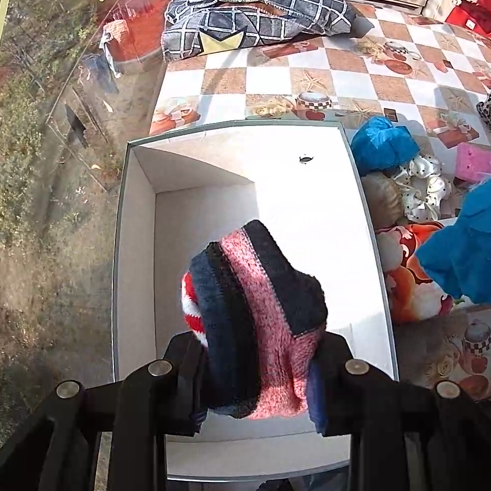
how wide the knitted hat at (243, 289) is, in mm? 40
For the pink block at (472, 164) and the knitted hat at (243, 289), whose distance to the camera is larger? pink block
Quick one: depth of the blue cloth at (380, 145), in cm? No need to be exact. 30
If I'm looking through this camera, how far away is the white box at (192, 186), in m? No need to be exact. 0.35
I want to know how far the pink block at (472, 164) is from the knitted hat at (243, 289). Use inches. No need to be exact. 13
